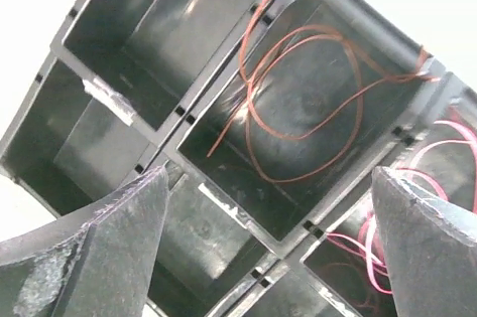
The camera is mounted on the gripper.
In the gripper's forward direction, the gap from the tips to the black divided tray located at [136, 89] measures 15.0 cm.
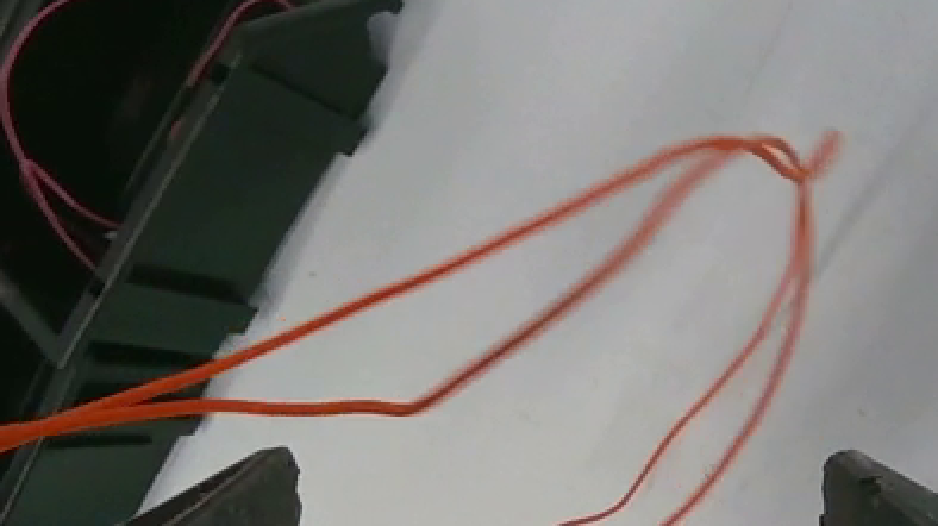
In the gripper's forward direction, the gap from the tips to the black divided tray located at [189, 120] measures 18.5 cm.
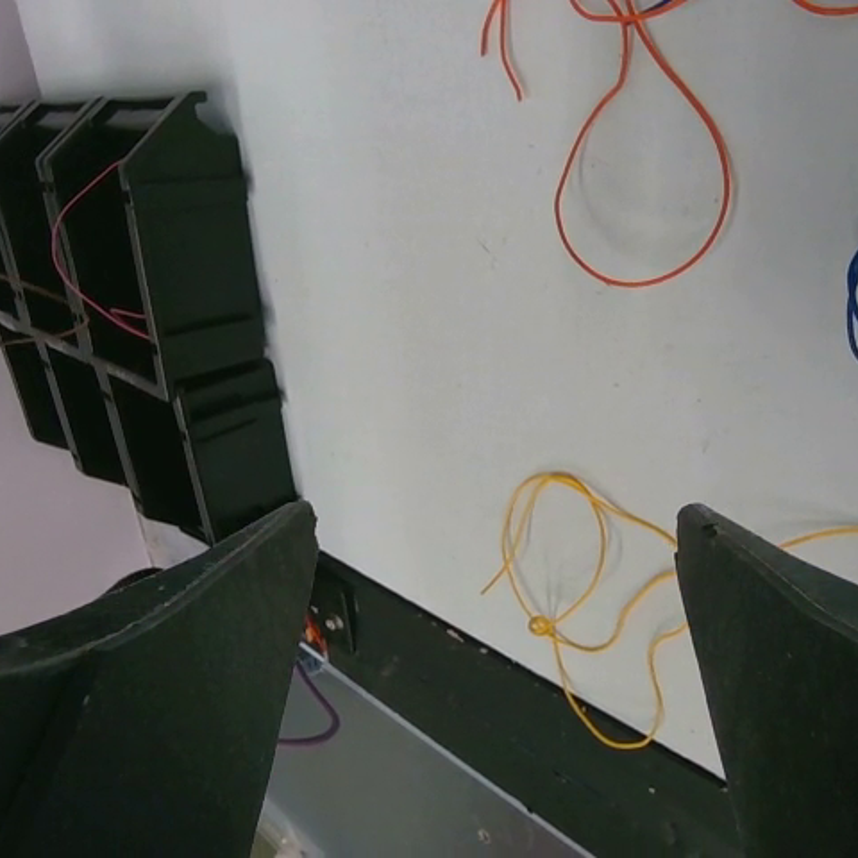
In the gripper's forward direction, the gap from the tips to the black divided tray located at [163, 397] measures 21.3 cm.
